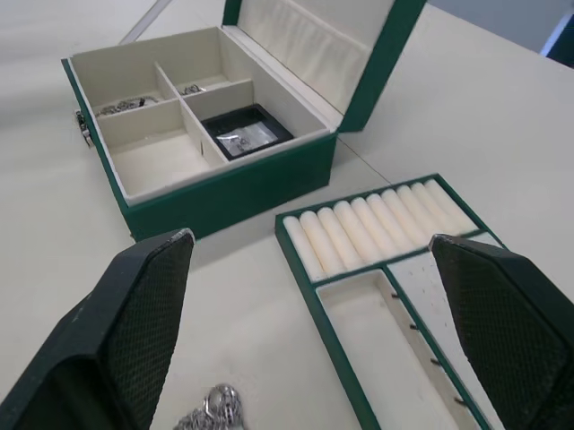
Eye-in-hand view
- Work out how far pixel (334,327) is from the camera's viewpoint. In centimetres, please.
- That's 23 centimetres.
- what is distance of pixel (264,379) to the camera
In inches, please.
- 8 inches from the camera.
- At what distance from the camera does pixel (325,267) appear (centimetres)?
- Depth: 25 centimetres.
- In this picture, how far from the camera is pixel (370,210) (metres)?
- I'd say 0.28 metres.
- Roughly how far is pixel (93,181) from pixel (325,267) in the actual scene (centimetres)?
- I'd say 22 centimetres.
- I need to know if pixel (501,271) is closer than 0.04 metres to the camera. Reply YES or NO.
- NO
